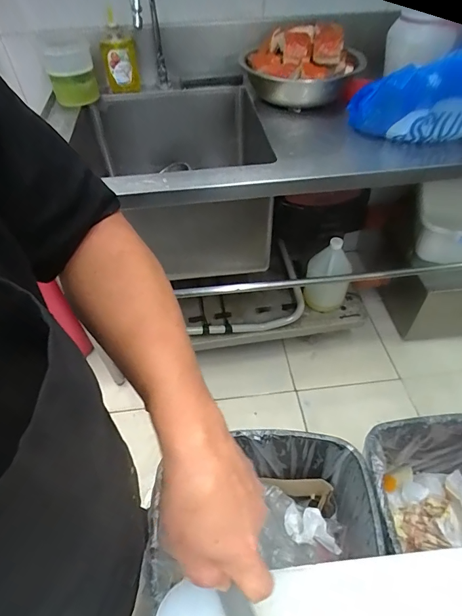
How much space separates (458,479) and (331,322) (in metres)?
0.599

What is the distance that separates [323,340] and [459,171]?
0.854m

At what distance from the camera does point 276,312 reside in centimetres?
135.6

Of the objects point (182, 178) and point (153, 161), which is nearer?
point (182, 178)

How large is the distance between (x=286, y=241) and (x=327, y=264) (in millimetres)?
319

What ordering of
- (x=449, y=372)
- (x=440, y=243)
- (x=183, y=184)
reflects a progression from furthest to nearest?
(x=449, y=372)
(x=440, y=243)
(x=183, y=184)

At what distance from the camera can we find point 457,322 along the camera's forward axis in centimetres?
139.3

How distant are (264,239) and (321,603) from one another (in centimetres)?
81.5

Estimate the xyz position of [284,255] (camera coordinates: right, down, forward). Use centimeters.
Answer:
(20.3, -19.8, 142.2)

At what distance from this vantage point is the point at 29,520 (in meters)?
0.167

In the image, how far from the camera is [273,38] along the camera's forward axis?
1029mm

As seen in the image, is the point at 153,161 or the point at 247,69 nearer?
the point at 247,69

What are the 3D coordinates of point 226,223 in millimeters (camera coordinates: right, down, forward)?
(-13, -217, 962)

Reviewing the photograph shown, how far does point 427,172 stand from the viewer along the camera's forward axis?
81.2 cm

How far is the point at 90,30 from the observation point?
1059mm

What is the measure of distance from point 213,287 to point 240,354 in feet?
1.359

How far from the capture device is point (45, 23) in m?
1.051

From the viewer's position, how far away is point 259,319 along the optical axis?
1344 mm

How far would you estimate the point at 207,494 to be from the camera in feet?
0.838

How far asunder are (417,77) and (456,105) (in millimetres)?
116

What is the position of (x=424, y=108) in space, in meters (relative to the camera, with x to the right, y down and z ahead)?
(0.406, -0.420, 0.787)

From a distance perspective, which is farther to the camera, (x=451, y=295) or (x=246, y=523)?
(x=451, y=295)

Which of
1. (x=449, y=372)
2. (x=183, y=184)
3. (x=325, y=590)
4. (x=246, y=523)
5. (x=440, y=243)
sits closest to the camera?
(x=246, y=523)
